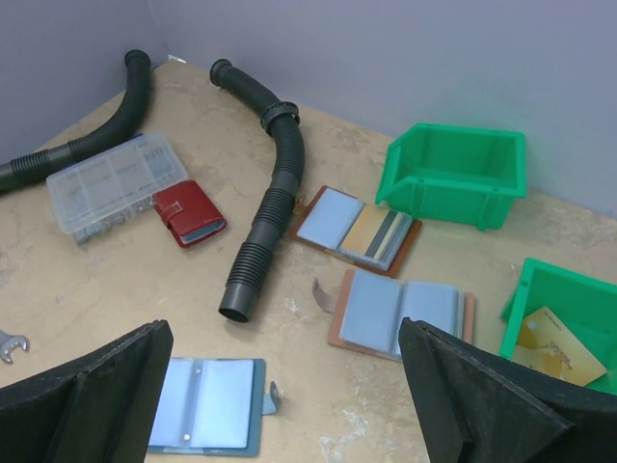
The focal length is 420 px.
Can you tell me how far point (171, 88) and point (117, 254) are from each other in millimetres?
424

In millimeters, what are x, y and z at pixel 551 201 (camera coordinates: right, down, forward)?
(343, -43, 603)

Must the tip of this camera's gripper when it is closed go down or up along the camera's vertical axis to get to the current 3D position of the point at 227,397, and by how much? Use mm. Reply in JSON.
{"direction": "down", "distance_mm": 149}

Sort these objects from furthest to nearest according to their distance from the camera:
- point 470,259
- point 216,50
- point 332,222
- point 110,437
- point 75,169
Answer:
point 216,50 → point 75,169 → point 332,222 → point 470,259 → point 110,437

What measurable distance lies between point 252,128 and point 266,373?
45.3cm

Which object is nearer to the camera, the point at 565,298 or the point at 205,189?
the point at 565,298

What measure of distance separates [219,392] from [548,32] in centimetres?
55.0

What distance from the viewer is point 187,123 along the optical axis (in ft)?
2.583

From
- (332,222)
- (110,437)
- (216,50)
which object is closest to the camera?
(110,437)

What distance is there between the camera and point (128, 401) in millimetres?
106

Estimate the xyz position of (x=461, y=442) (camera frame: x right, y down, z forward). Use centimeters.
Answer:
(3.5, 4.9, 9.7)

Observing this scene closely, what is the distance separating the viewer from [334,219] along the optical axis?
0.599 metres

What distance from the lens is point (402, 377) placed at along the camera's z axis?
46.7 centimetres

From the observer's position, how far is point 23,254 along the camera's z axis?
62.3cm

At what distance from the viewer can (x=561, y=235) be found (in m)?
0.567

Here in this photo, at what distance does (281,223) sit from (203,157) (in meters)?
0.237

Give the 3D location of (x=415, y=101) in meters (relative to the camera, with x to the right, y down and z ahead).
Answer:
(0.162, -0.198, 0.648)

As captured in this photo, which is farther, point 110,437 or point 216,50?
point 216,50

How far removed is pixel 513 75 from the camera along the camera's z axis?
53.6cm

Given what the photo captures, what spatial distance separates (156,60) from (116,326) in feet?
2.214

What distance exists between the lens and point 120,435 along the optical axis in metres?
0.101

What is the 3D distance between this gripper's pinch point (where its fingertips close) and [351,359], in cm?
36.2

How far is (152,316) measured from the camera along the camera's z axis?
0.539 m

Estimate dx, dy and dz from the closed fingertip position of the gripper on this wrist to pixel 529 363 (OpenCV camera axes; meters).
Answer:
(0.245, 0.103, 0.307)

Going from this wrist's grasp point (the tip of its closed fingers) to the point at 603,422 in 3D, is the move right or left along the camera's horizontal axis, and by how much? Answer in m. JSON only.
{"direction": "right", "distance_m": 0.046}

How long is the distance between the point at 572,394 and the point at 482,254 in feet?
1.695
